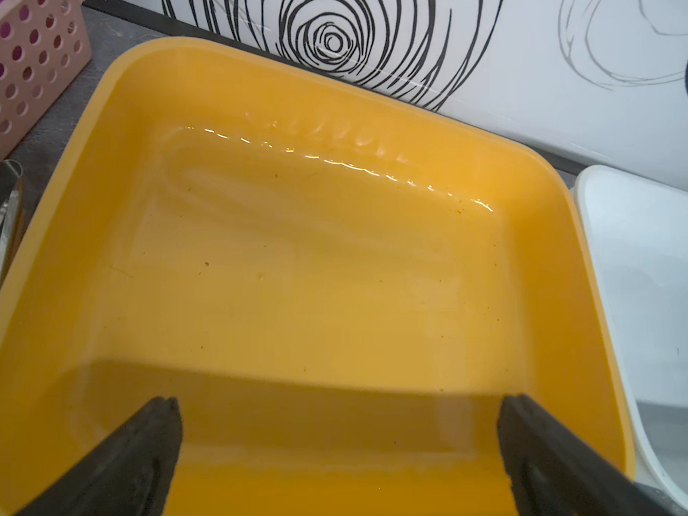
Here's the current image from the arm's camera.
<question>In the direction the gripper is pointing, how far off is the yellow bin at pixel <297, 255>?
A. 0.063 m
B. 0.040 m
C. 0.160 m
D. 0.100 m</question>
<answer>C</answer>
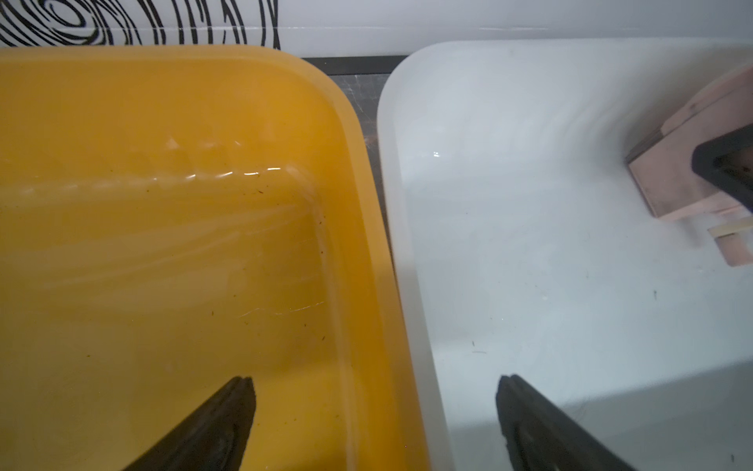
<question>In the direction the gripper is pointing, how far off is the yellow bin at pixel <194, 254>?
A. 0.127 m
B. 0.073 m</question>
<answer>B</answer>
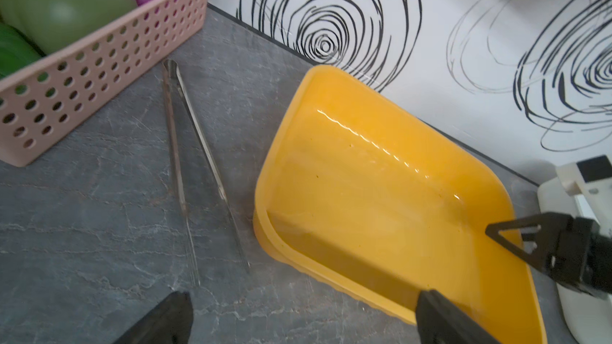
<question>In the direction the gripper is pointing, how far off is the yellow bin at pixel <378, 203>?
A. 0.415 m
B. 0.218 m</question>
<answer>B</answer>
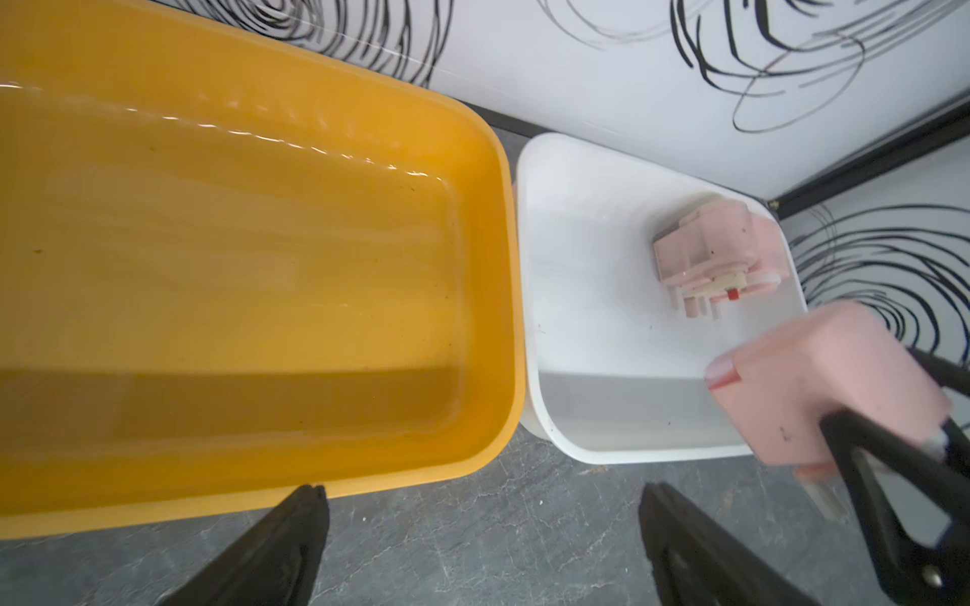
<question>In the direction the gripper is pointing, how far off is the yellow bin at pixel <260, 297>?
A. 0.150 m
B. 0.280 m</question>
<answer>A</answer>
